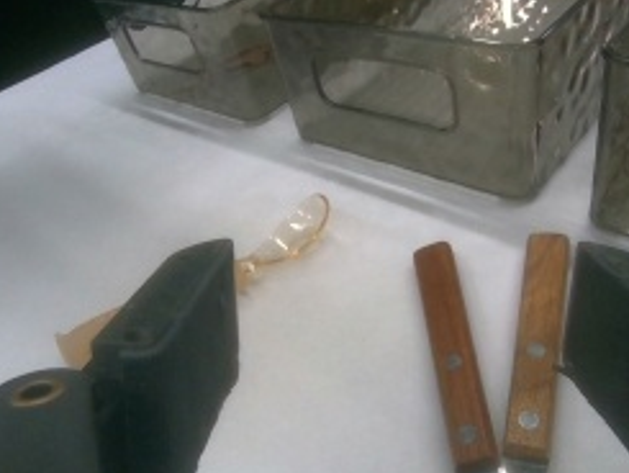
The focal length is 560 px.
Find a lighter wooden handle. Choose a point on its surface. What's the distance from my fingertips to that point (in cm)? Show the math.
Where the fingertips would meet: pixel (395, 272), depth ≈ 11.2 cm
Lighter wooden handle: pixel (473, 451), depth ≈ 16.1 cm
Forward = object depth − fingertip depth = 16.1 − 11.2 = 4.9 cm
Right of the fingertips ≈ 2.7 cm
Down from the fingertips ≈ 5.5 cm
Straight-line distance = √(forward² + right² + down²) = √(4.9² + 2.7² + 5.5²) = 7.8 cm
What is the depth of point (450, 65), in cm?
22.8
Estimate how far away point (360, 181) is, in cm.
29.3
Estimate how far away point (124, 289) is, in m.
0.267
